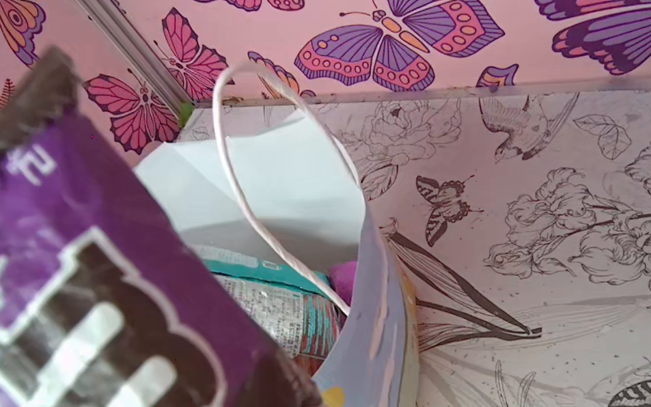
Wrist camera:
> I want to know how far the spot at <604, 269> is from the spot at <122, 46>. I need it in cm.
Looks like 78.4 centimeters.
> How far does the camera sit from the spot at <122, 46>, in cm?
It's 82.6 centimeters away.
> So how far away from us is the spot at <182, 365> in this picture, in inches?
Approximately 2.3 inches.
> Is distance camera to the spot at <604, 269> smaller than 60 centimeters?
Yes.
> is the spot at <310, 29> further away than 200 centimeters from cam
No.
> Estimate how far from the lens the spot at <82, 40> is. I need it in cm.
It's about 77.8 centimeters away.
